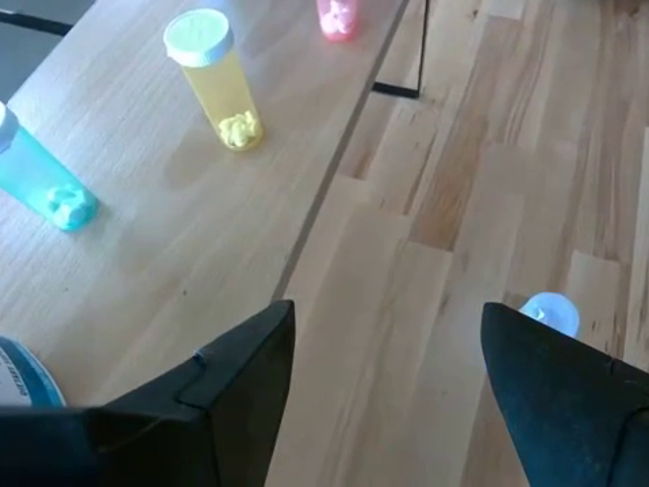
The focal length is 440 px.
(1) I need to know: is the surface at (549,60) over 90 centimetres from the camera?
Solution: No.
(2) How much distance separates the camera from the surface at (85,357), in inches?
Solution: 7.4 inches.
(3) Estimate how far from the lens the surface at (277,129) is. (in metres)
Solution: 0.229 metres.
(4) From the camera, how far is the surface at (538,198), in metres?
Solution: 0.353 metres.
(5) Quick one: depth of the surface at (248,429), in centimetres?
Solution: 7.2 centimetres.
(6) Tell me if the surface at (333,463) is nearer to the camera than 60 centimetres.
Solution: Yes.
